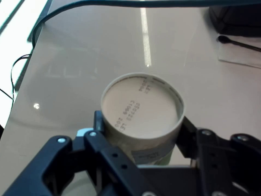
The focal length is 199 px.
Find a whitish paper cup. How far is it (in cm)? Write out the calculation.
Pixel: (141, 109)
Opposite edges: (107, 86), (175, 143)
Span in the image = √((175 − 107)² + (143 − 86)²) = 89 px
True span ≈ 6.5 cm
Depth = focal length × true span / span in the image = 199 × 6.5 / 89 = 14.5 cm
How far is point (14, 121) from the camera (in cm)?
29.1
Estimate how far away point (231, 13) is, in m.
0.36
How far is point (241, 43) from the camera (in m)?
0.37
